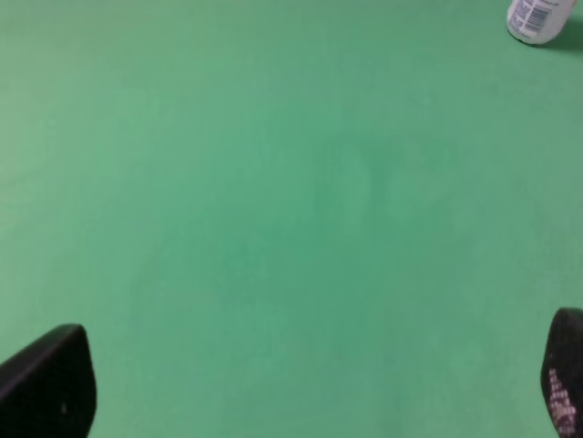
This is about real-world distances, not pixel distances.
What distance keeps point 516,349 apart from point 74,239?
1.041 feet

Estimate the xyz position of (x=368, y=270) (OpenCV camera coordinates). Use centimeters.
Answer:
(5.6, 3.9, 39.8)

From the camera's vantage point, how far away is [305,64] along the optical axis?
51.7 cm

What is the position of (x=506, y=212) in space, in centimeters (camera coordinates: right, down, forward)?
(16.8, -0.3, 43.3)

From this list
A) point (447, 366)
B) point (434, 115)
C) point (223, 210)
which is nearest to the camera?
point (447, 366)

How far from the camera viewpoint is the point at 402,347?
0.368 metres

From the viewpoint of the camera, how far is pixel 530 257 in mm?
410

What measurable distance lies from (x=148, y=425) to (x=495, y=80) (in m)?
0.420

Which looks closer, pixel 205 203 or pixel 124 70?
pixel 205 203

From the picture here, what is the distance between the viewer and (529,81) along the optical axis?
20.66 inches

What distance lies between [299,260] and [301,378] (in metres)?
0.085

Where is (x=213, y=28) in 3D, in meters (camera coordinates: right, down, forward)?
(-0.074, -0.180, 0.537)

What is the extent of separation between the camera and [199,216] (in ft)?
1.375

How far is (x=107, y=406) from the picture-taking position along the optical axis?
0.341 meters

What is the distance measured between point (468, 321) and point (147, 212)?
245mm

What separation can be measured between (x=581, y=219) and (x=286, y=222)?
229mm

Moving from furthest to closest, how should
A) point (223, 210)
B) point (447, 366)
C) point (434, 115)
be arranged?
point (434, 115), point (223, 210), point (447, 366)

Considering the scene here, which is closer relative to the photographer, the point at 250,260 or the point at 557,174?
the point at 250,260

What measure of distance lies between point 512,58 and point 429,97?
4.16 inches

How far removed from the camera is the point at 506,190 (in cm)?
44.5

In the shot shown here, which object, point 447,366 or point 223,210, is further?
point 223,210

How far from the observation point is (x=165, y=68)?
0.505m

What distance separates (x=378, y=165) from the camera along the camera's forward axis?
0.453 meters
